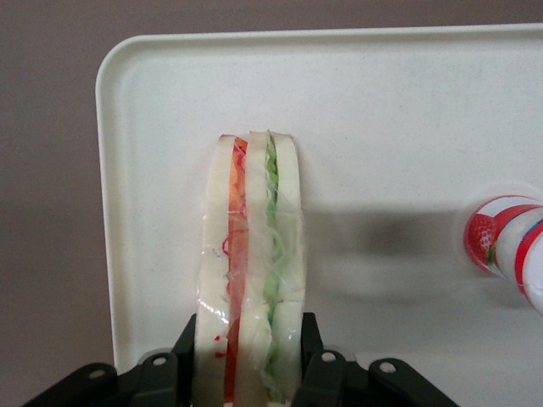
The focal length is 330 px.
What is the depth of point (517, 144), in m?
0.19
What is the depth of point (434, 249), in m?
0.20
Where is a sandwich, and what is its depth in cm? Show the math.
Position in the image: (251, 284)
Opposite edges: (200, 267), (304, 272)
Span in the image = sqrt((304 - 200)^2 + (272 - 267)^2) = 104 px
True span: about 4.0 cm
Depth = focal length * true span / span in the image = 330 * 4.0 / 104 = 12.7 cm
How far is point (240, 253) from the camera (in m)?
0.13
